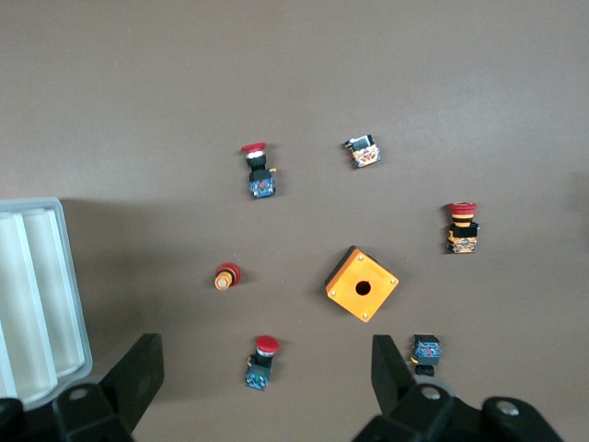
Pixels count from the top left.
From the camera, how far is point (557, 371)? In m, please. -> 0.584 m
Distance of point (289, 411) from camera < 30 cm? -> no
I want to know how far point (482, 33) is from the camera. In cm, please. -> 51.5 cm
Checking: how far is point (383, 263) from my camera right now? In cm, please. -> 56.2 cm
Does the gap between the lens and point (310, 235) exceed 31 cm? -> yes
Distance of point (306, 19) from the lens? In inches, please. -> 20.2 in
